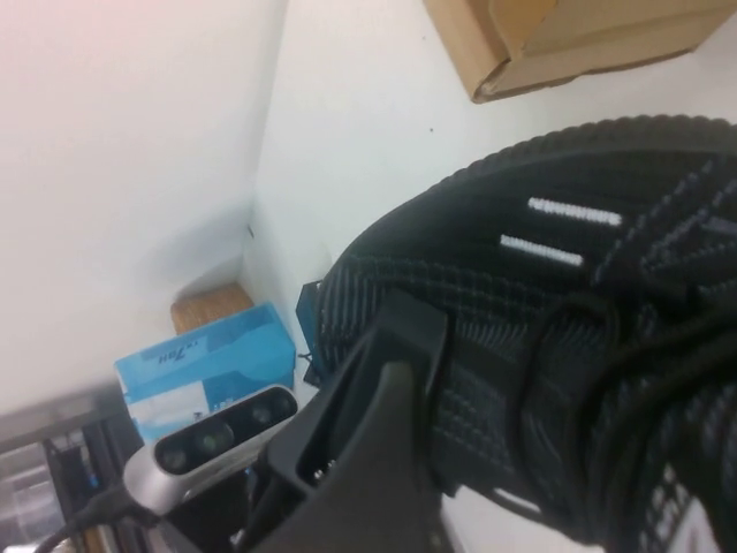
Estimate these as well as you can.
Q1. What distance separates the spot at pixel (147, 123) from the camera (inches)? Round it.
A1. 32

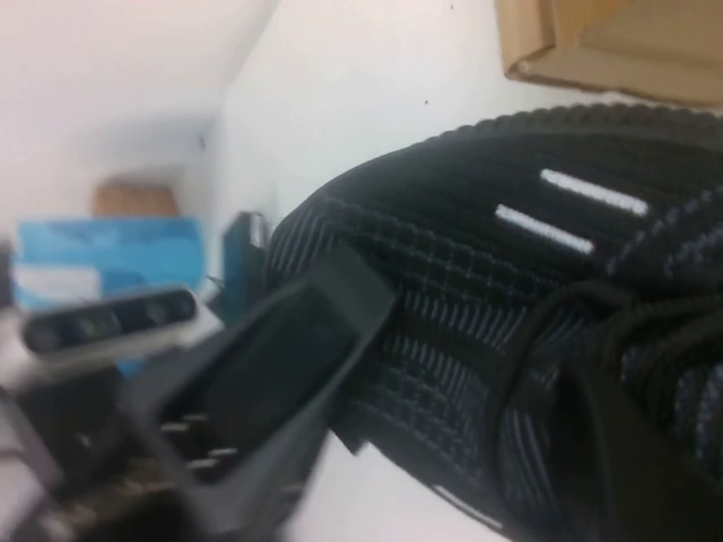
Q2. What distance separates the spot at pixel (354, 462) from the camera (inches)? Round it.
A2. 26

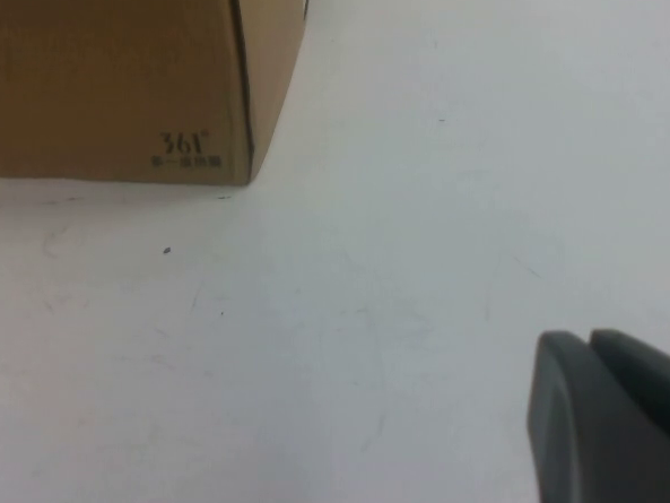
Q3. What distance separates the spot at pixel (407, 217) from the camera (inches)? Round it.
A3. 14

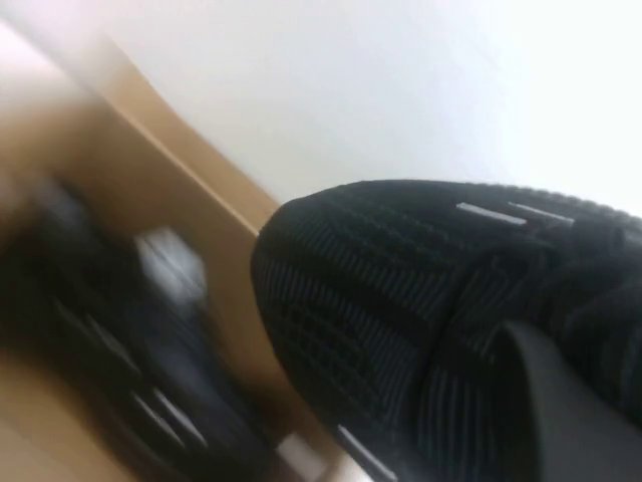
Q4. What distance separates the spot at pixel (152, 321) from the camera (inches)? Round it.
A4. 14

